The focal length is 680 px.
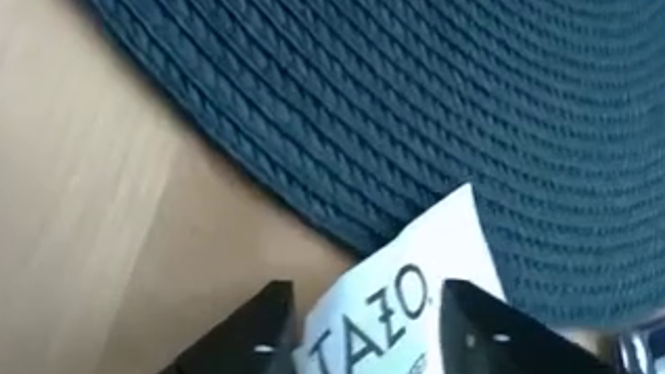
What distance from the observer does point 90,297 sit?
8.8cm

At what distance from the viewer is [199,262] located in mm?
100

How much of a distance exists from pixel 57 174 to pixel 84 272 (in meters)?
0.014

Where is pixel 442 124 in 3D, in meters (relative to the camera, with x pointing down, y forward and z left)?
(-0.012, 0.137, -0.021)

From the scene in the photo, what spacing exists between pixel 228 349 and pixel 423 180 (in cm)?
6.4

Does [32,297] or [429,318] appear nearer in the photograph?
[32,297]

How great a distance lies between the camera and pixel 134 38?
0.313ft

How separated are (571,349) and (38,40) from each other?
0.077 m

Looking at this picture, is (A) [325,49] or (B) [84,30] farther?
(A) [325,49]

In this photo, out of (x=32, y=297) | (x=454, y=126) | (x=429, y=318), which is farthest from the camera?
(x=454, y=126)

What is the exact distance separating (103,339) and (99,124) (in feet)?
0.096

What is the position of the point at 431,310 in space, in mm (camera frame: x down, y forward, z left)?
(21, 117, -17)

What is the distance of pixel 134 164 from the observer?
0.094 m

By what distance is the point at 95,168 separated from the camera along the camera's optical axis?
90 millimetres

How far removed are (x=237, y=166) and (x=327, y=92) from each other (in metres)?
0.023

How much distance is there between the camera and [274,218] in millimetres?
109

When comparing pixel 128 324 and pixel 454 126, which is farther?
pixel 454 126

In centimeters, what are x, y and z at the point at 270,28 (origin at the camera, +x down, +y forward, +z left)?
(-2.6, 11.2, 1.0)

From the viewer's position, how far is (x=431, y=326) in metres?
0.116

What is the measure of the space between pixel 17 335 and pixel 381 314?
0.054 m

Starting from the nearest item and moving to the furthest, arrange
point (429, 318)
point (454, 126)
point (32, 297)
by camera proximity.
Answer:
point (32, 297) → point (429, 318) → point (454, 126)

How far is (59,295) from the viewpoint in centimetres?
8.5

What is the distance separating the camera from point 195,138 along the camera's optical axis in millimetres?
101
